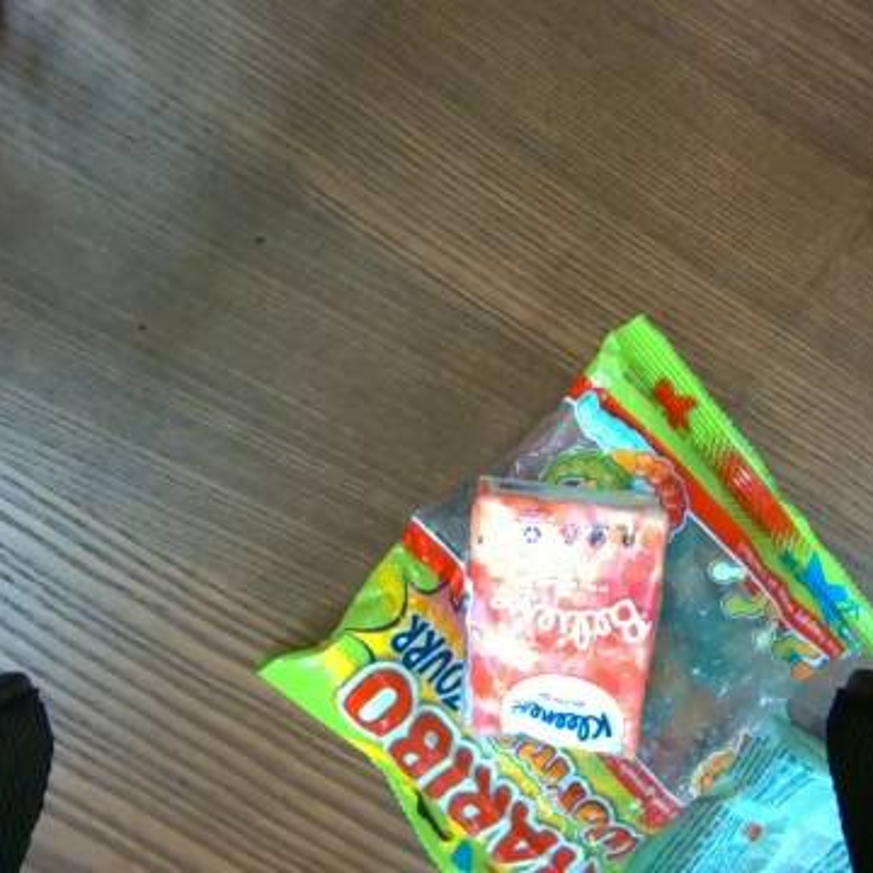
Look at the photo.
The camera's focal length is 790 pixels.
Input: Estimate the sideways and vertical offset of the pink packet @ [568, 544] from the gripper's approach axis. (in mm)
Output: 33 millimeters to the right and 44 millimeters down
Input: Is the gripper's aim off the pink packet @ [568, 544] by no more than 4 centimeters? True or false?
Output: False
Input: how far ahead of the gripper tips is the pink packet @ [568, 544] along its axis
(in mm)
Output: 103 millimeters
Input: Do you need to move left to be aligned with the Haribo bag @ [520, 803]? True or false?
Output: False
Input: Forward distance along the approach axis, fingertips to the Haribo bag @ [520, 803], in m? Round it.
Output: 0.10 meters
